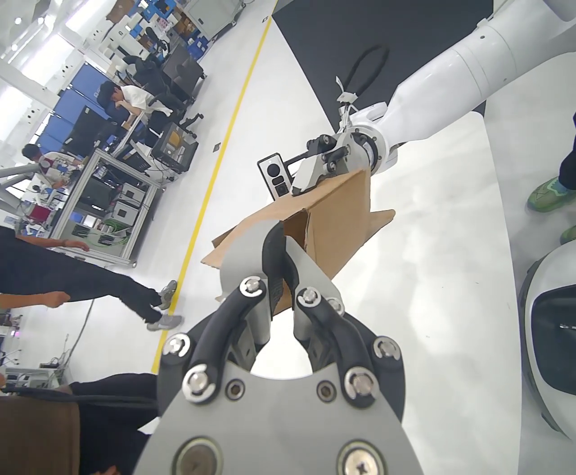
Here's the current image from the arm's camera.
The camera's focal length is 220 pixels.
(1) which one is more distant the surface at <136, 100> or the surface at <213, 338>
Solution: The surface at <136, 100> is deeper.
(2) Assess if the surface at <450, 374> is at a larger distance from the camera than the surface at <194, 172>. (Y/N)
Solution: N
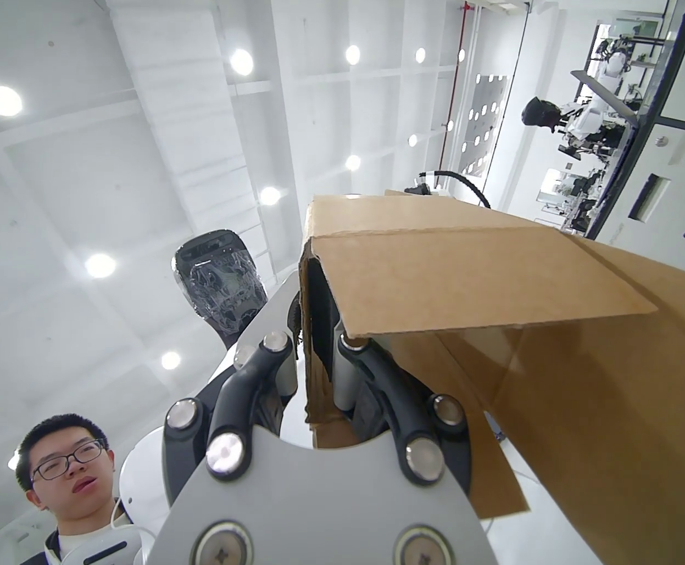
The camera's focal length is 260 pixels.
(3) which one is more distant the surface at <370, 148> or the surface at <149, 352>
Solution: The surface at <370, 148> is deeper.
(4) Assess if the surface at <178, 140> is at a larger distance from the camera than the surface at <227, 194>. (Y/N)
Solution: N
